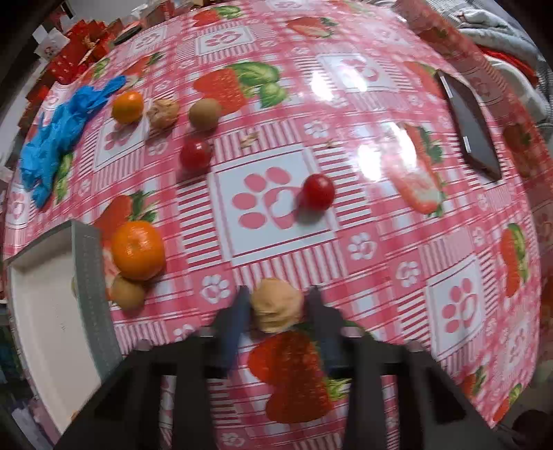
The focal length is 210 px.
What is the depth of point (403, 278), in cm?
13.0
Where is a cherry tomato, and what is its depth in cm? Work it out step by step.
Position in the image: (317, 189)
Endpoints: (315, 210), (320, 174)
Apparent size = sqrt((320 - 315)^2 + (210 - 174)^2) = 36 px
True size: about 2.2 cm
Distance from the camera = focal length * true size / apparent size = 210 * 2.2 / 36 = 12.8 cm
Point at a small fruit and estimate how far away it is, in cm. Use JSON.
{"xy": [137, 244], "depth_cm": 10.7}
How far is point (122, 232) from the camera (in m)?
0.11
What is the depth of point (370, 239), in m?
0.14
